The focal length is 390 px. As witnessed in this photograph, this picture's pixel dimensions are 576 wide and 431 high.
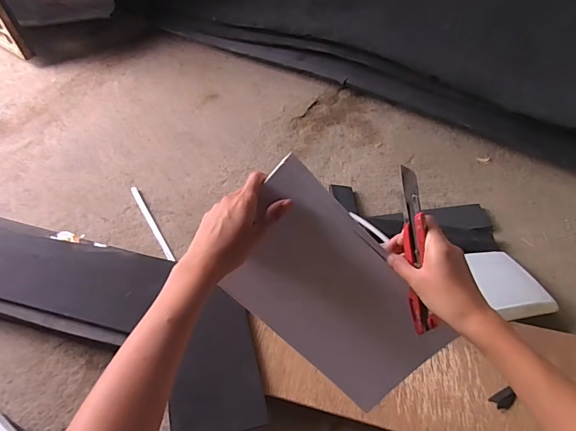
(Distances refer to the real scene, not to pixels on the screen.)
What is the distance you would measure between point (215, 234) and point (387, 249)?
0.625 feet

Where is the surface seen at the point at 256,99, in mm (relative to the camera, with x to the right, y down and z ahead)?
(-98, -361, 1222)

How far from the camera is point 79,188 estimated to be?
3.415ft

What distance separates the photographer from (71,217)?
0.976 metres

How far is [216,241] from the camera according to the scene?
37.8 cm

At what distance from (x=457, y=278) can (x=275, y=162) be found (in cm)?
74.2

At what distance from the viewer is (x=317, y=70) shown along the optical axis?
4.099 ft

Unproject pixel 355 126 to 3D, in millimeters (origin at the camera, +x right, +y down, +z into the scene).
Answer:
(194, -257, 1129)

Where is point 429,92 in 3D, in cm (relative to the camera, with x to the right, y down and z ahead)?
(38.7, -33.7, 107.4)

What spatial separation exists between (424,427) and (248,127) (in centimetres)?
86.0

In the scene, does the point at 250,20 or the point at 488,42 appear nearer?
the point at 488,42

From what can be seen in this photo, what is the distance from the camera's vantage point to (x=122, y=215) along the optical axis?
0.971 m

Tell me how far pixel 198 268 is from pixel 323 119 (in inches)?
34.67

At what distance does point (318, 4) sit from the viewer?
52.67 inches

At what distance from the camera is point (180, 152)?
43.14 inches

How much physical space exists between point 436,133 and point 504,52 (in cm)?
26.7

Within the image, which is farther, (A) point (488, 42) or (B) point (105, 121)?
(B) point (105, 121)

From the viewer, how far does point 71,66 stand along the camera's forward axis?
1456mm

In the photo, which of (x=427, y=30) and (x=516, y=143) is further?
(x=427, y=30)

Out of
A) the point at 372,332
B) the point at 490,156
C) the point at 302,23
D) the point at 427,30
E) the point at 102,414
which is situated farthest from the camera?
the point at 302,23

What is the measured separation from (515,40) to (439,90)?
0.762ft

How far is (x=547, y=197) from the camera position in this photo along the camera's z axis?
0.947 meters

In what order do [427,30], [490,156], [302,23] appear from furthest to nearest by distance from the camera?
[302,23]
[427,30]
[490,156]
